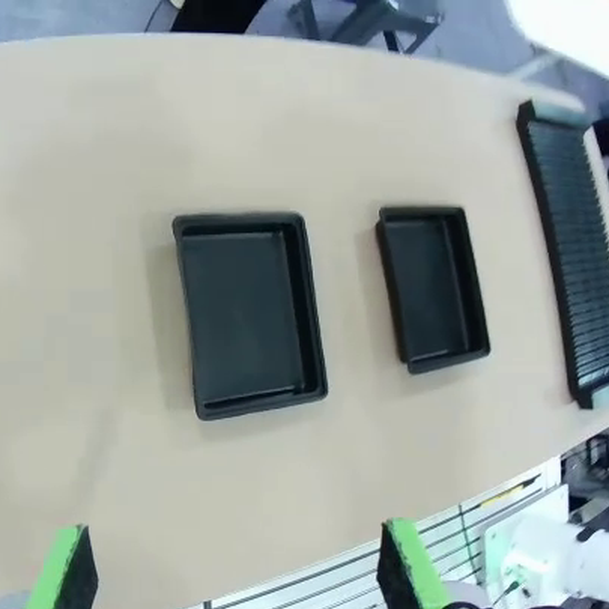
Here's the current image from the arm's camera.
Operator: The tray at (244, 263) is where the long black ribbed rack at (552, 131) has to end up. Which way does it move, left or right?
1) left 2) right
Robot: 1
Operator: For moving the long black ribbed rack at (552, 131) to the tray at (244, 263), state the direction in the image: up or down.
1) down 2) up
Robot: 1
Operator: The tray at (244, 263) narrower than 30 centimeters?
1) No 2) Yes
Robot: 2
